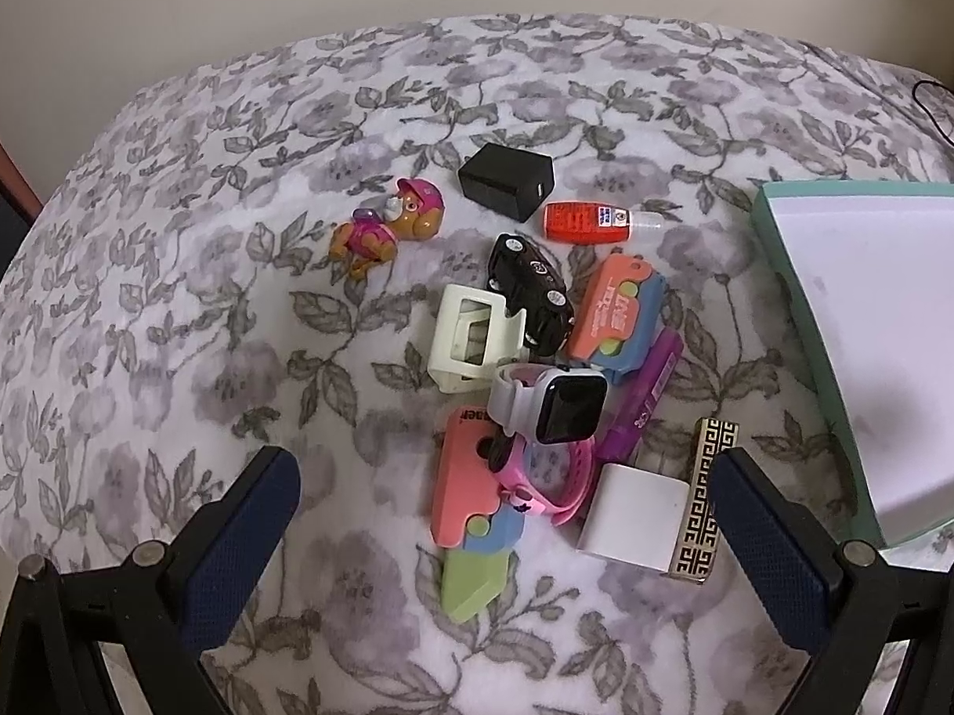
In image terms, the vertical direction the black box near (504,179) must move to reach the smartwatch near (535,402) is down.
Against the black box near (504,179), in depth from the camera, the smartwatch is closer.
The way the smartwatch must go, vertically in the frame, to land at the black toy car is up.
